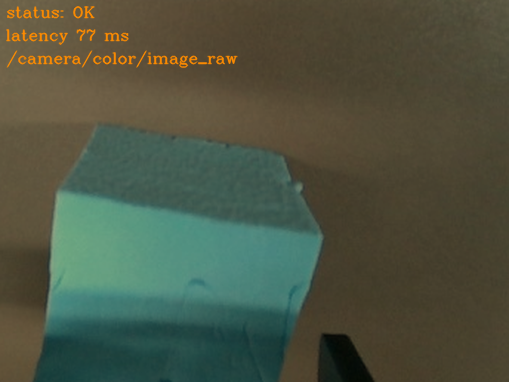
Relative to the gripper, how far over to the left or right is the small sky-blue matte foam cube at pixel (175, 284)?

0.8 cm to the right

